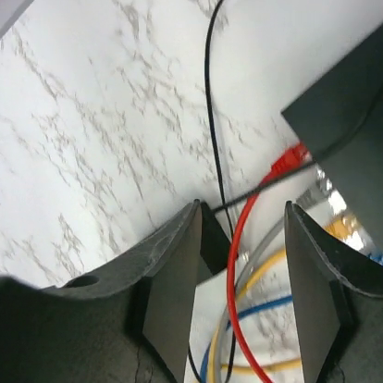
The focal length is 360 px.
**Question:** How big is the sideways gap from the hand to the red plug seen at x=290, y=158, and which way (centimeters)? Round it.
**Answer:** right: 3

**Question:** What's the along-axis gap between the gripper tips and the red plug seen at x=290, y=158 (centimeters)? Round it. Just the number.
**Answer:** 8

